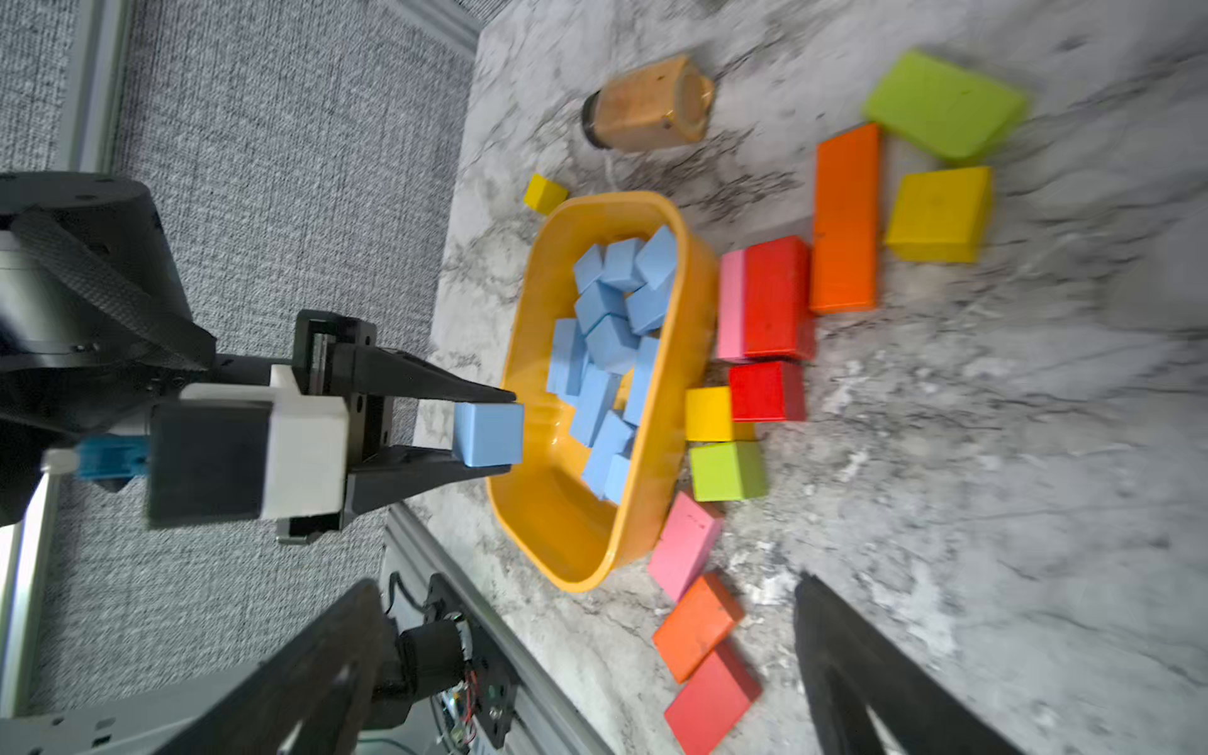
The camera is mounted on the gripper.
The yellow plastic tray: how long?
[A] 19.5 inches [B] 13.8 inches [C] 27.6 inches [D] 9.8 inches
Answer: [D]
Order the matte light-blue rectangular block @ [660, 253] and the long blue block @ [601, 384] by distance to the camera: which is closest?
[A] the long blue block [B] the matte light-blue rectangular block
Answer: [B]
